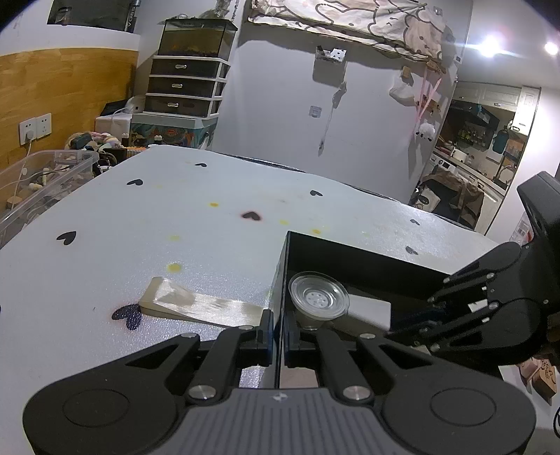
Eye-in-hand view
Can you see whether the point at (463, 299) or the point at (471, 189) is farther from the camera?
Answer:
The point at (471, 189)
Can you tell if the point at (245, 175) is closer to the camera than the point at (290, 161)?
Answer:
Yes
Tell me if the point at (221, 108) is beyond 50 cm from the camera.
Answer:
Yes
